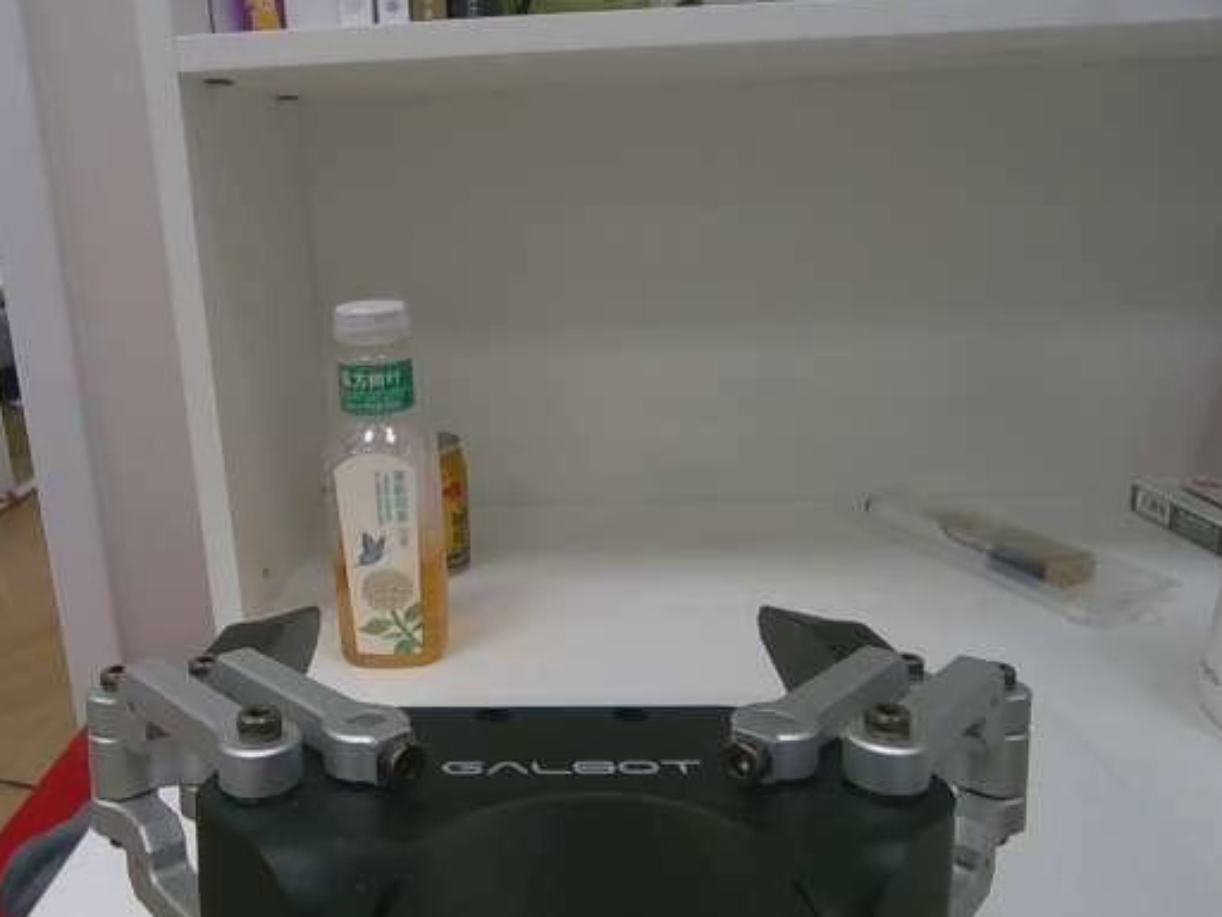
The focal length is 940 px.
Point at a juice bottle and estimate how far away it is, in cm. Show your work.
Pixel: (380, 462)
Edges: (370, 303), (397, 665)
Size in the image = sqrt((397 - 370)^2 + (665 - 303)^2) = 363 px
Real size: about 20.1 cm
Depth = focal length * real size / size in the image = 940 * 20.1 / 363 = 52.0 cm
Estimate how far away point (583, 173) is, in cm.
70.8
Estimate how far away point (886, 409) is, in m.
0.741
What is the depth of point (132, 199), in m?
0.735
